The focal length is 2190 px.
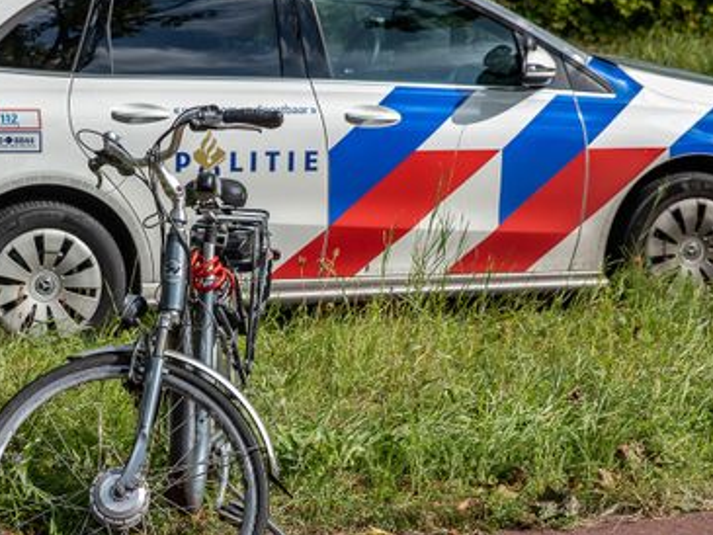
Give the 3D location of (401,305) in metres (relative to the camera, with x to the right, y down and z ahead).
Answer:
(0.17, 0.14, 8.20)

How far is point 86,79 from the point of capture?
8.70 meters

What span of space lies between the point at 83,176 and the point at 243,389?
239 centimetres

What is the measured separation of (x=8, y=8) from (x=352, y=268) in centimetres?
173

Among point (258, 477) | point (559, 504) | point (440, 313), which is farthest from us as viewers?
point (440, 313)

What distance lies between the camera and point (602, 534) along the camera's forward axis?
6202mm

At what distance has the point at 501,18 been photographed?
917cm

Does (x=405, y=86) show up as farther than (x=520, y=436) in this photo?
Yes

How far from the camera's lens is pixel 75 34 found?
875cm

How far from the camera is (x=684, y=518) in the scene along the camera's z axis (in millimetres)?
6366

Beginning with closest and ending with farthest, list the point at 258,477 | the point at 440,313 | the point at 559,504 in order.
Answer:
1. the point at 258,477
2. the point at 559,504
3. the point at 440,313

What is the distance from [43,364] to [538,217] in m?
2.58

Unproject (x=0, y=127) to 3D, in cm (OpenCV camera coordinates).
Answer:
(-138, -54, 848)

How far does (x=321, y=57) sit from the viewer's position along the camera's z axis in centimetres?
900

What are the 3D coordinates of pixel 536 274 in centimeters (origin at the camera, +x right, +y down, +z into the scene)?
(75, 3, 922)

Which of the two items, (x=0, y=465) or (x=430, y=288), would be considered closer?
(x=0, y=465)

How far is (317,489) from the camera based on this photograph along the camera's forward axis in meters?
6.27

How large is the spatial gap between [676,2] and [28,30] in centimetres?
1286

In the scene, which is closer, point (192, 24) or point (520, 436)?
point (520, 436)

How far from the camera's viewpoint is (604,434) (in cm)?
666

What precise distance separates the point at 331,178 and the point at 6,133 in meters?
1.31

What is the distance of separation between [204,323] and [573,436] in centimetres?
157

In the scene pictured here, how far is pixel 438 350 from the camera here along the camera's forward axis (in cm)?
745
